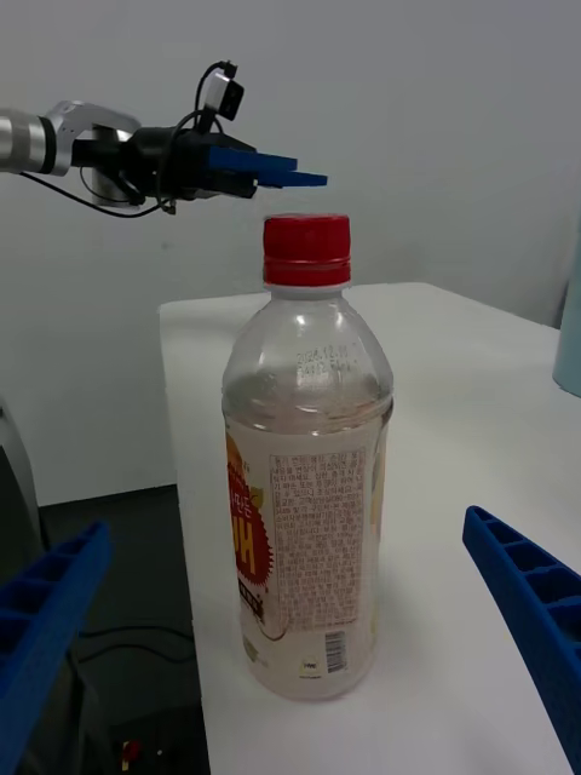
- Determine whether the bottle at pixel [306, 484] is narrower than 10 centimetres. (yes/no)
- yes
